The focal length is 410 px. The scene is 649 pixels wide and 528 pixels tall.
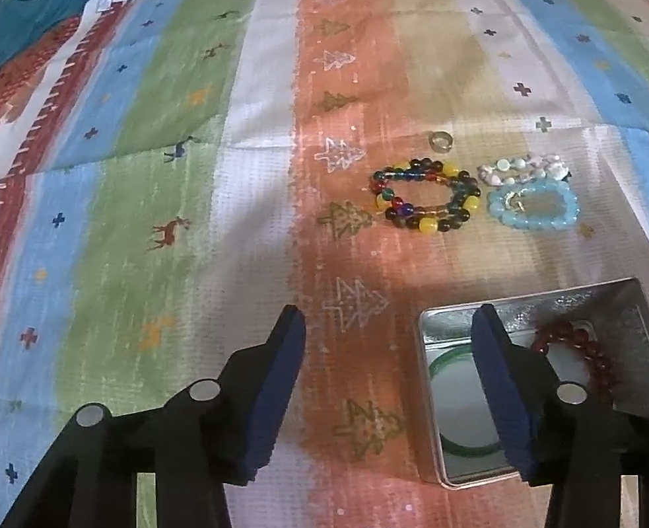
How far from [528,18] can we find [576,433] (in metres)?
0.532

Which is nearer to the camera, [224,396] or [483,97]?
[224,396]

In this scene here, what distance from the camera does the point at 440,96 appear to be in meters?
0.341

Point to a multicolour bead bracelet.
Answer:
(425,197)

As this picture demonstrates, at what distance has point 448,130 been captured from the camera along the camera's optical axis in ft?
1.054

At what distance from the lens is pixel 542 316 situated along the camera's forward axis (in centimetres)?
21.4

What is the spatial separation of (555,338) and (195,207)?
27.4 centimetres

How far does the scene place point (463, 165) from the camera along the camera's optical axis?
1.002 feet

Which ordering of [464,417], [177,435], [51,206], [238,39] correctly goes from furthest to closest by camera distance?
1. [238,39]
2. [51,206]
3. [464,417]
4. [177,435]

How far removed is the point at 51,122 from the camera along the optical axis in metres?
0.387

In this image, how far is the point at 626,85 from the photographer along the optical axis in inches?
13.36

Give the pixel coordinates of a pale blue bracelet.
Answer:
(533, 208)

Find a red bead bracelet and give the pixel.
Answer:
(585, 355)

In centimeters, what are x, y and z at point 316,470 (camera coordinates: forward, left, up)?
(21.0, 0.8, -11.7)

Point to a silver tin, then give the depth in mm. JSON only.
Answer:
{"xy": [638, 309], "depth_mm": 180}

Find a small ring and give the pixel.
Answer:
(442, 141)

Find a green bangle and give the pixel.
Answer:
[449, 359]

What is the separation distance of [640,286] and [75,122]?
0.531 metres

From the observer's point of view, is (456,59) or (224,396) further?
(456,59)

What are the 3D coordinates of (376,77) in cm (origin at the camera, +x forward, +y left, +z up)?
(36.1, -4.7, 18.0)

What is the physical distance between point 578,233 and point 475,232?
8.5 centimetres

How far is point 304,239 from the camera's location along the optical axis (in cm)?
28.5

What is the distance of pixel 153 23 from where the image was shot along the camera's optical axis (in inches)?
18.07
